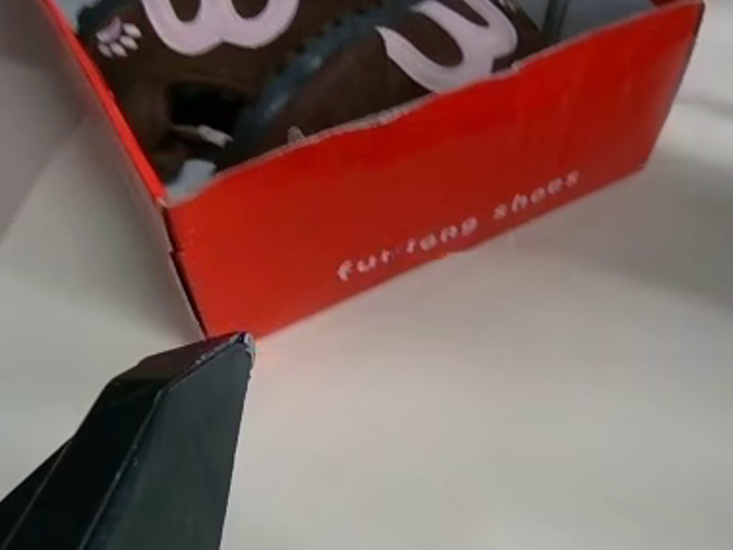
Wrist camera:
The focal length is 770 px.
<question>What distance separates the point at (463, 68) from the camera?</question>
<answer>24.9 centimetres</answer>
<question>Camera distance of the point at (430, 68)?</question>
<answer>24.7 centimetres</answer>
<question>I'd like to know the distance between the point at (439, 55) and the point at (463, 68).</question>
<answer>0.9 centimetres</answer>
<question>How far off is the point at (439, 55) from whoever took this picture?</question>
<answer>25.0 centimetres</answer>
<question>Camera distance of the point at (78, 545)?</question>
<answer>6.1 centimetres</answer>
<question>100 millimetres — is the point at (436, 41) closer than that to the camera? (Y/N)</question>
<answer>N</answer>
